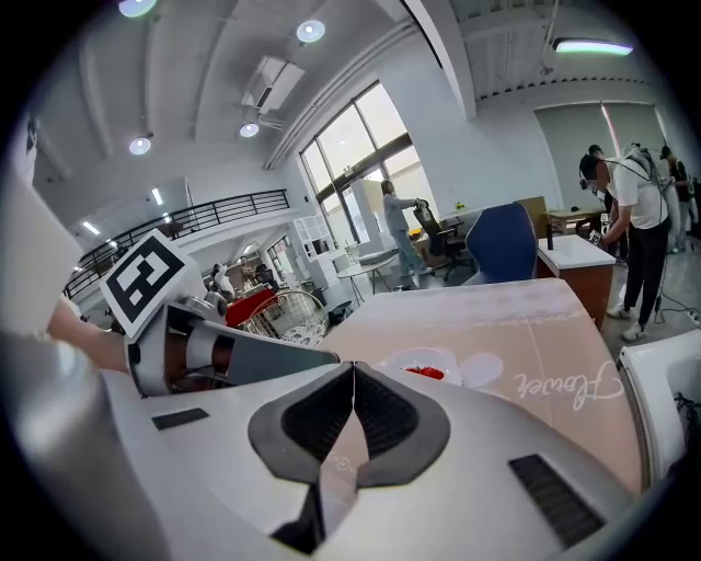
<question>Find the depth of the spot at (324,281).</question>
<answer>The spot at (324,281) sits about 387.9 centimetres away.</answer>
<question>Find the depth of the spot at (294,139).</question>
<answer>The spot at (294,139) sits about 392.0 centimetres away.</answer>
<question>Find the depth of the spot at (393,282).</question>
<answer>The spot at (393,282) sits about 285.1 centimetres away.</answer>
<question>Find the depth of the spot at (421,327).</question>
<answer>The spot at (421,327) sits about 37.2 centimetres away.</answer>
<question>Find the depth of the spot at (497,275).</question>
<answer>The spot at (497,275) sits about 81.3 centimetres away.</answer>
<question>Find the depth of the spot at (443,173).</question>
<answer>The spot at (443,173) sits about 252.6 centimetres away.</answer>
